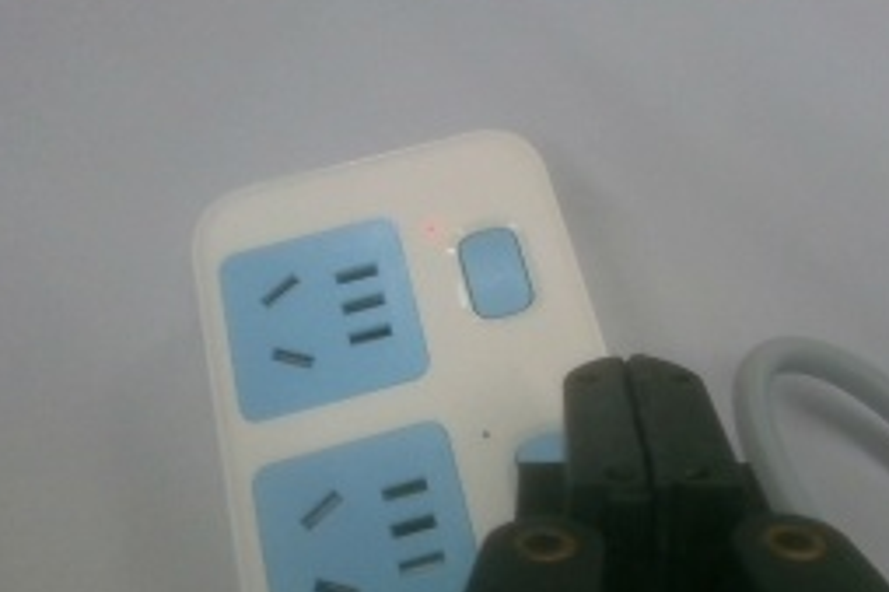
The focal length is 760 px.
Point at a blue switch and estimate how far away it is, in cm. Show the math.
Pixel: (502, 288)
Edge pixels: (465, 281), (522, 265)
Size in pixels = √((522 − 465)² + (281 − 265)²) = 59 px
Actual size ≈ 1.1 cm
Distance from the camera = focal length × actual size / size in pixels = 760 × 1.1 / 59 = 14.2 cm
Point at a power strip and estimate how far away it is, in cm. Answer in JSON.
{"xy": [397, 313], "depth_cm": 14.0}
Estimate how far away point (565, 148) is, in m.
0.184
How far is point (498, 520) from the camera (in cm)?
12.8
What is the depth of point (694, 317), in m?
0.171
